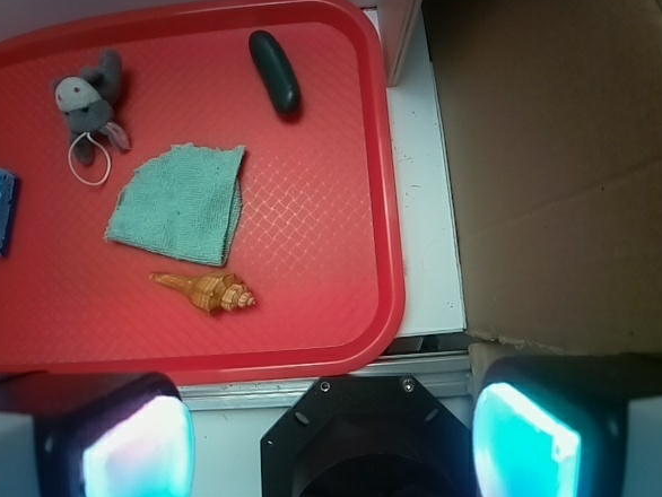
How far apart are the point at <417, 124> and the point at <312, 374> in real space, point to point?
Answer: That's roughly 22.3 cm.
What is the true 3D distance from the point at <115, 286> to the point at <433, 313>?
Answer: Roughly 26.0 cm in a straight line.
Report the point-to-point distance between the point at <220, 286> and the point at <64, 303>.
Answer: Roughly 13.6 cm in a straight line.
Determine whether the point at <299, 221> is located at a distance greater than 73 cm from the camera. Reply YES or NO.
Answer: NO
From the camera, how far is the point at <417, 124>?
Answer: Around 32.1 cm.
